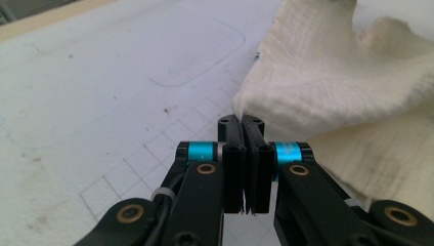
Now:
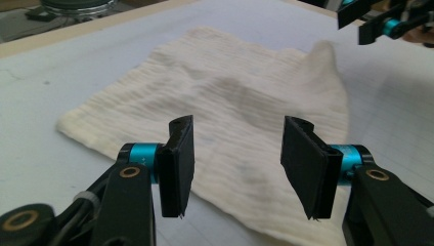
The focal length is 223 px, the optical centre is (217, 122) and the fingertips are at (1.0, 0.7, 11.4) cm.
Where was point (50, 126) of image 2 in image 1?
[78, 98]
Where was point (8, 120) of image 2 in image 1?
[40, 93]
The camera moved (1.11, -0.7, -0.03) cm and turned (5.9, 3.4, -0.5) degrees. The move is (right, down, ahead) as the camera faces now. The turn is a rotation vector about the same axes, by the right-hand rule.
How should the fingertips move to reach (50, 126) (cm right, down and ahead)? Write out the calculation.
Match in image 1: (78, 98)
Lens distortion: small, but the point shifts too little to triangulate reliably
Depth ≈ 22.0 cm
Right of the camera = (x - centre x) · depth / focal length = (50 - 217) · 22.0 / 223 = -16.5 cm
Down from the camera = (y - centre y) · depth / focal length = (126 - 122) · 22.0 / 223 = 0.4 cm
Offset = (right, down, depth) - fingertips = (-16.5, 0.4, 22.0) - (1.0, 0.7, 11.4) = (-17.5, -0.3, 10.6) cm
If I closed now, would that point be between the fingertips? no
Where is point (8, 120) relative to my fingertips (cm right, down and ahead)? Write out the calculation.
Match in image 1: (40, 93)
Lens distortion: small
Corrected for the turn = (40, 93) rotated by (-5.9, -3.4, 0.5) degrees = (19, 114)
Shift in x = 19 - 8 = 11 px
Pixels from centre = 19 - 217 = -198 px
Depth = (focal length · move right - pixels from centre · move ahead) / shift = (223 · 1.11 - (-198) · (-0.03)) / 11 = (247.53 - 5.94) / 11 = 241.59 / 11 = 22.0 cm
Right of the camera ≈ -20.8 cm
Down from the camera ≈ -0.3 cm
Offset = (right, down, depth) - fingertips = (-20.8, -0.3, 22.0) - (1.0, 0.7, 11.4) = (-21.8, -1.0, 10.6) cm
If I closed now, would that point be between the fingertips? no
